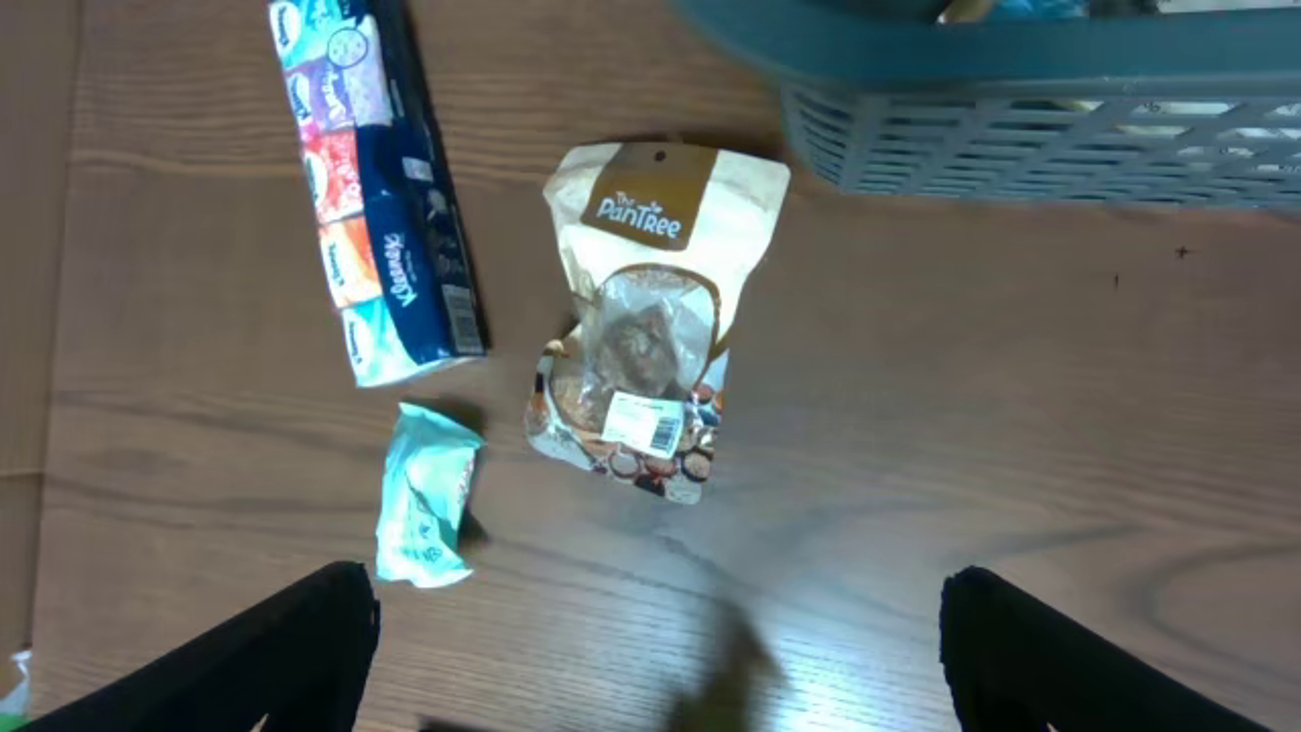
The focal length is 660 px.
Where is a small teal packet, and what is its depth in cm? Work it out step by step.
Pixel: (427, 517)
Edges: (419, 586), (436, 412)
Span in pixels = √((436 - 419)² + (586 - 412)²) = 175 px
Physical span ≈ 11.6 cm
Distance from the camera = focal length · physical span / span in pixels = 660 · 11.6 / 175 = 43.7 cm
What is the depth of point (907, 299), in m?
0.412
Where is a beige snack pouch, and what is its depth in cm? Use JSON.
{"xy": [647, 306], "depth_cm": 42.0}
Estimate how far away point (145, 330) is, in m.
0.516
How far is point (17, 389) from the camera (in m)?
0.534
